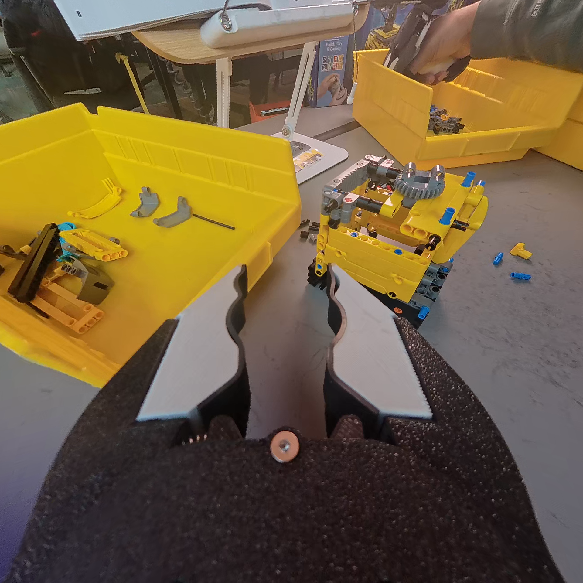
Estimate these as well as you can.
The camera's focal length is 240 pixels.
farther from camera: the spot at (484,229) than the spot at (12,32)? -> nope
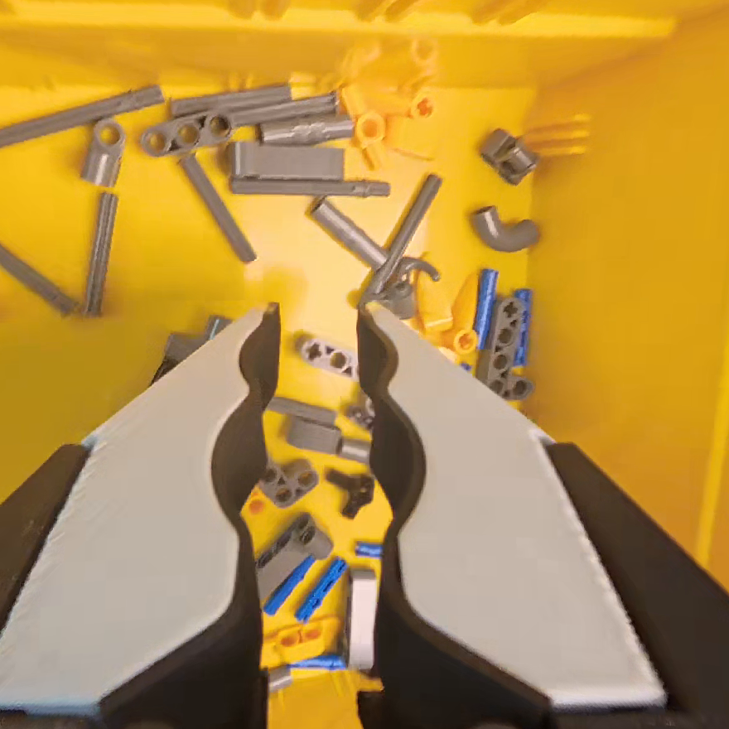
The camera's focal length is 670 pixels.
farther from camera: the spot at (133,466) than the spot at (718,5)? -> nope
